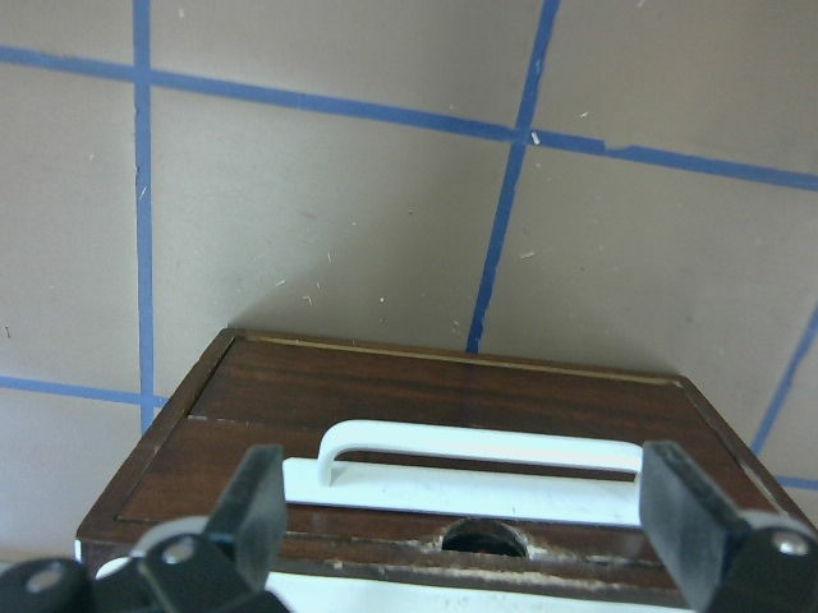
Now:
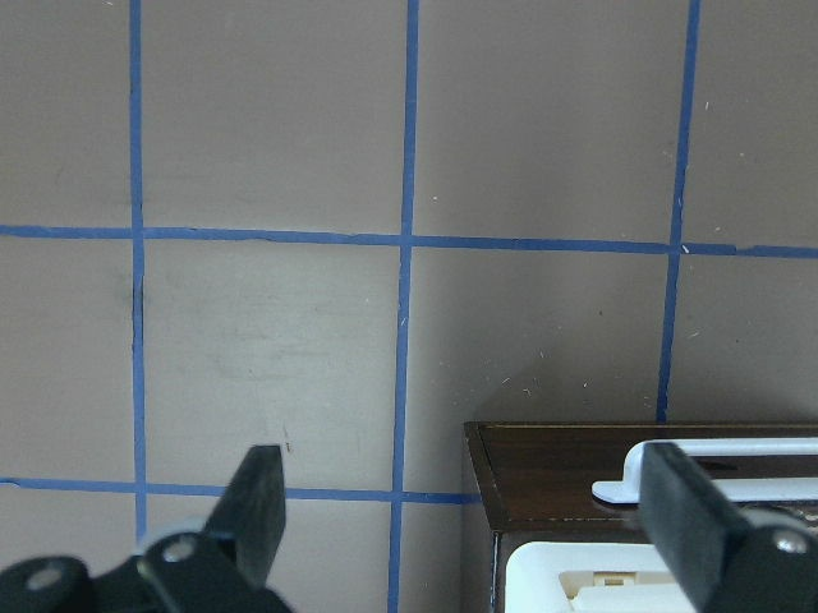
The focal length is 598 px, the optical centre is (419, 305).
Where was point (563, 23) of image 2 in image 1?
out of view
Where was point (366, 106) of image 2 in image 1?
out of view
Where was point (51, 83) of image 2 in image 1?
out of view
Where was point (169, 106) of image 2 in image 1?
out of view
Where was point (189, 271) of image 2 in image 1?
out of view
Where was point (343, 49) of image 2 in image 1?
out of view
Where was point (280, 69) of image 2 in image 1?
out of view
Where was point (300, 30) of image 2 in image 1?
out of view
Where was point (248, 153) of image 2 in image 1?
out of view
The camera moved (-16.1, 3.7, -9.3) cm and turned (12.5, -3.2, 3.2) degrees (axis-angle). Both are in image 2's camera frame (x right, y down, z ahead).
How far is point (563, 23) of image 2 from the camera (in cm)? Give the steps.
In image 1: out of view, so can't triangulate
Depth ≈ 51.3 cm
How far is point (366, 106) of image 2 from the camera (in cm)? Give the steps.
In image 1: out of view, so can't triangulate
Depth ≈ 52.0 cm
